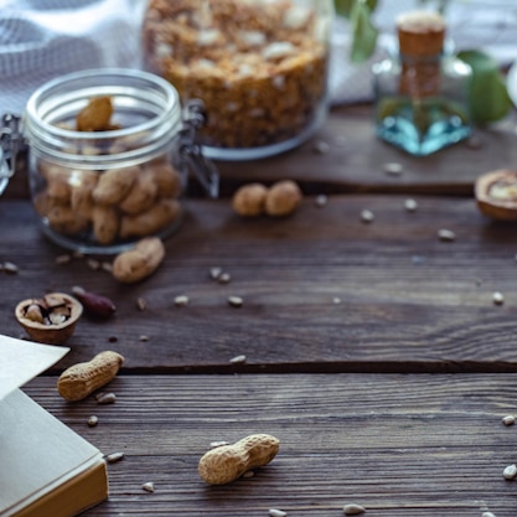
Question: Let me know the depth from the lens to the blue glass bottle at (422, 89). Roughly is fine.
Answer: 95 cm

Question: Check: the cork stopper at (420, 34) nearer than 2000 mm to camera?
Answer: yes

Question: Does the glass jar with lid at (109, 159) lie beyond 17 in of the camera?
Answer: yes

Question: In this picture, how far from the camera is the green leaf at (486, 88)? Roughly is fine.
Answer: 97 cm

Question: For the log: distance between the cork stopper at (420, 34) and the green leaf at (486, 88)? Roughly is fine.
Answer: 6 cm

